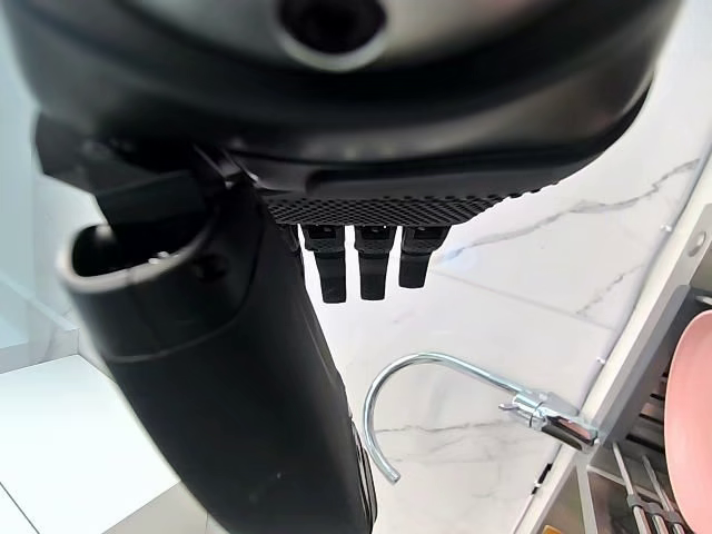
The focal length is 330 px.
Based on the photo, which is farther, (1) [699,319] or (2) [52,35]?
(1) [699,319]

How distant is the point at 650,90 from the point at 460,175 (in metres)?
0.498

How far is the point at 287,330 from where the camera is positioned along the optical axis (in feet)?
0.204

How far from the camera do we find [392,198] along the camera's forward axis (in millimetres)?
81

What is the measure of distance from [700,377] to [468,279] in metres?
0.270

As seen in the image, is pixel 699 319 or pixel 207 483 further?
pixel 699 319

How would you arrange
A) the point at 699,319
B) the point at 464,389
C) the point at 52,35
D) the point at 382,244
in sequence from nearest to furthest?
1. the point at 52,35
2. the point at 382,244
3. the point at 699,319
4. the point at 464,389

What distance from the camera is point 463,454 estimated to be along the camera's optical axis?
0.568 m

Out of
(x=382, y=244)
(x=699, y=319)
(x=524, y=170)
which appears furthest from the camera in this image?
(x=699, y=319)

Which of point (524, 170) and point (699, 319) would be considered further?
point (699, 319)

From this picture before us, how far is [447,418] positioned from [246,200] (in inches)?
23.33

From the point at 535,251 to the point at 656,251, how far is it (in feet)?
0.434

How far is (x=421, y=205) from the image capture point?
0.086 metres

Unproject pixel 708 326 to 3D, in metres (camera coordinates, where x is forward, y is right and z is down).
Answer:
(0.285, 0.304, 0.040)

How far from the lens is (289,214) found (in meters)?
0.094

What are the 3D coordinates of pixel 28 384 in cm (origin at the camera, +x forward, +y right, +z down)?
(84.0, -82.3, 26.4)

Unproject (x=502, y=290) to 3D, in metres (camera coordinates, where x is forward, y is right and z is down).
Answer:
(0.496, 0.217, 0.017)

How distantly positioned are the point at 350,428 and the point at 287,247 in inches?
2.05

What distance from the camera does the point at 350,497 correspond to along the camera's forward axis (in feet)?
0.271

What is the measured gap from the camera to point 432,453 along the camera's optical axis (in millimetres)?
591

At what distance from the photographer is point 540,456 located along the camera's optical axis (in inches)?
20.09

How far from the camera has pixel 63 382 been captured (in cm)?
87.3

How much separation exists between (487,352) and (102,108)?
0.550 metres
